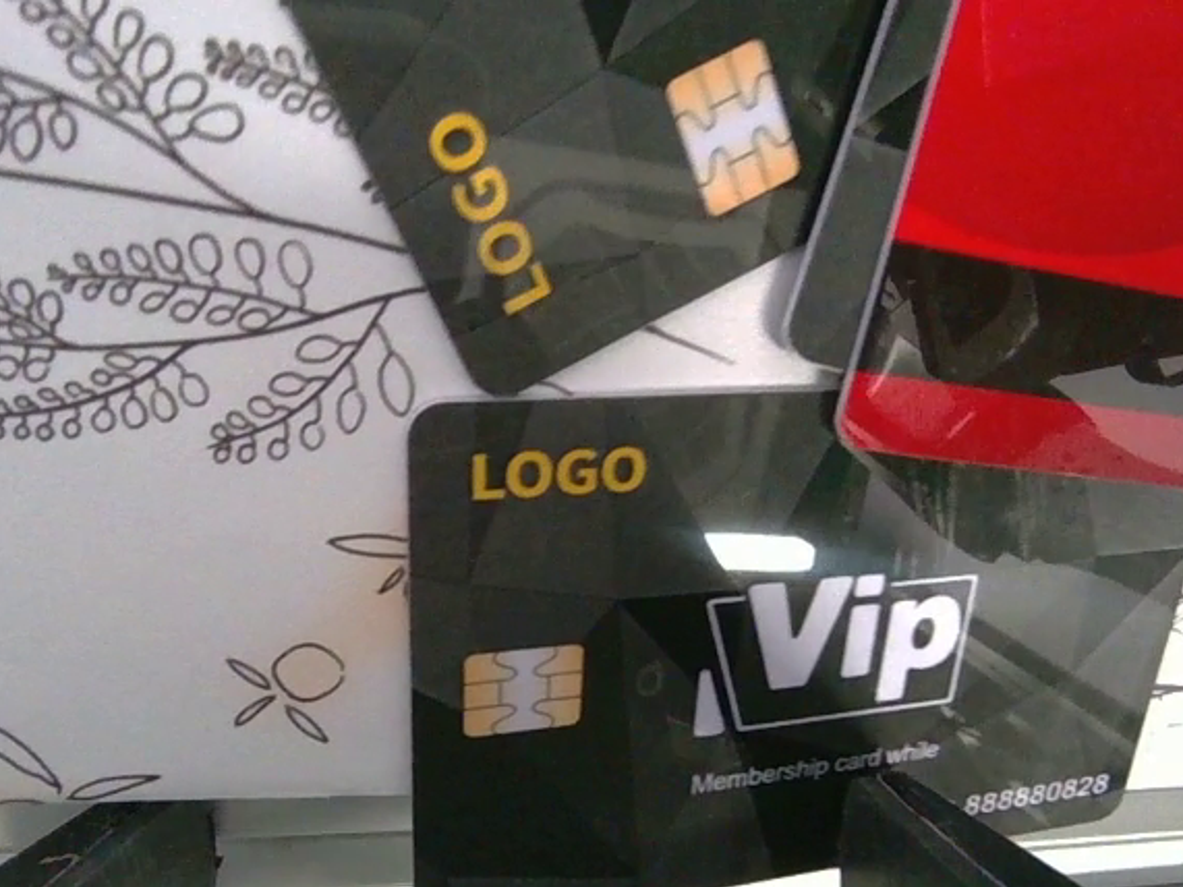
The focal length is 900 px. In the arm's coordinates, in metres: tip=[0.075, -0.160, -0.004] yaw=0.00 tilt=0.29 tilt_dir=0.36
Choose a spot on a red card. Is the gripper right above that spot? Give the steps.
Red card: at (1144, 231)
Spot straight below the gripper: (530, 819)
Gap right in the image ≈ 0.057 m
Gap up in the image ≈ 0.059 m
Image right, in the arm's axes = (cos(yaw), sin(yaw)) = (cos(0.00), sin(0.00)) = (1.000, 0.000)
Image up, in the arm's axes = (-sin(yaw), cos(yaw)) = (0.000, 1.000)
Move = gap right · image right + gap up · image up = 0.057 · (1.000, 0.000) + 0.059 · (0.000, 1.000) = (0.057, 0.059) m
Target = tip + move = (0.075, -0.160) + (0.057, 0.059) = (0.132, -0.101) m
Distance to move = √(0.057² + 0.059²) = 0.082 m
Lined up (within 0.02 m)? 0.082 ≥ 0.02, so no
